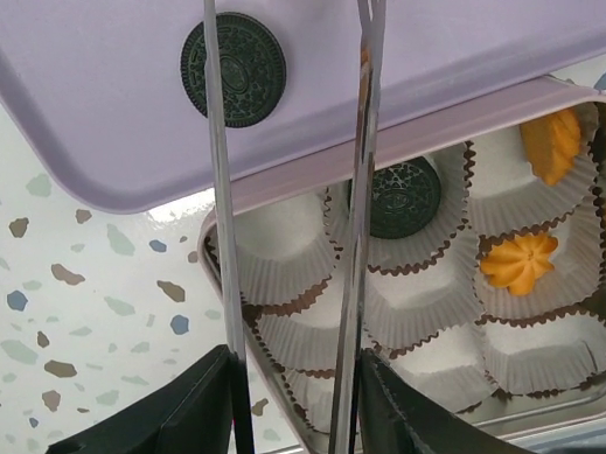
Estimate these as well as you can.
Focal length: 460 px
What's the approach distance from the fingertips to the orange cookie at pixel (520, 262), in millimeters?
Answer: About 85 mm.
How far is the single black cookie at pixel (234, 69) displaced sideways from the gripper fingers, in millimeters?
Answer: Should be 28 mm left.
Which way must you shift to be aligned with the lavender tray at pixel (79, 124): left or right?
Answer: The answer is left.
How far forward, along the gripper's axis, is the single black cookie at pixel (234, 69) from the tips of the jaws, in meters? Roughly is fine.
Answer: 0.12 m more.
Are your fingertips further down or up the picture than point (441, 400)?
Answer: The fingertips are further up in the picture.
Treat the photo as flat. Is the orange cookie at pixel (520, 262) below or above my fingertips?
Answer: In the photo, the orange cookie at pixel (520, 262) is above the fingertips.
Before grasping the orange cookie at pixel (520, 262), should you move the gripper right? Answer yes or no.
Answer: yes
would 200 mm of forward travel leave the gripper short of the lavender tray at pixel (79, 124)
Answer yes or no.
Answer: no
